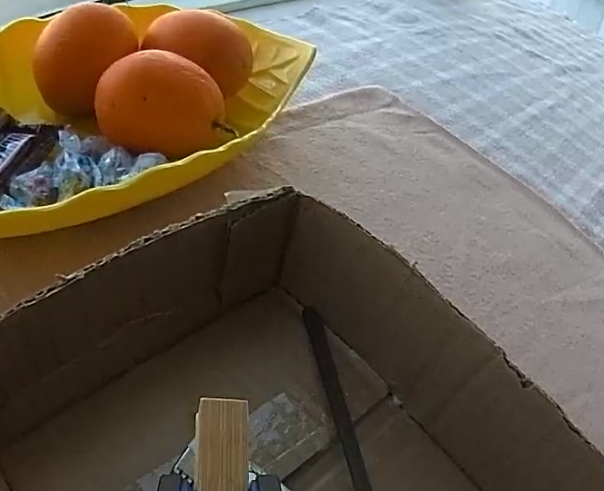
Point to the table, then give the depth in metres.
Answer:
(549, 215), 0.376 metres

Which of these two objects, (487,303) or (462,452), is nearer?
(462,452)

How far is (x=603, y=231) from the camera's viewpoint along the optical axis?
387mm

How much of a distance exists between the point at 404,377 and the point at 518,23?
0.687 m

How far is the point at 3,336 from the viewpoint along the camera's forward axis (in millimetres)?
162

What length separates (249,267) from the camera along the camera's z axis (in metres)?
0.244

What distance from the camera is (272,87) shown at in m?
0.362

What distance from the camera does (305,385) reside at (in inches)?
9.13

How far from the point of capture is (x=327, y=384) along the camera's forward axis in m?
0.233

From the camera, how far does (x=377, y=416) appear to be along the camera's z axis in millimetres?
230

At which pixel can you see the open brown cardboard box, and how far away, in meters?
[540,406], 0.185 meters

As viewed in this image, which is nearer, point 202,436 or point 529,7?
point 202,436

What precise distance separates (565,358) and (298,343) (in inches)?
6.10

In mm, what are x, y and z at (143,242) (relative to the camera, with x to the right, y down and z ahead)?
(-55, -2, 192)

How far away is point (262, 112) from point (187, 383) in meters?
0.193

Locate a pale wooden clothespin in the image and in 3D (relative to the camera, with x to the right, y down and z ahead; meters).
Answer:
(222, 469), at (-0.016, 0.047, 0.109)

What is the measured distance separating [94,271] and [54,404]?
0.199 feet

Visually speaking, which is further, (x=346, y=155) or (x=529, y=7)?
(x=529, y=7)

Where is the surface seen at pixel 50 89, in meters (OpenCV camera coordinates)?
(-0.152, -0.104, 0.317)

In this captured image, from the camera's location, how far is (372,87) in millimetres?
440
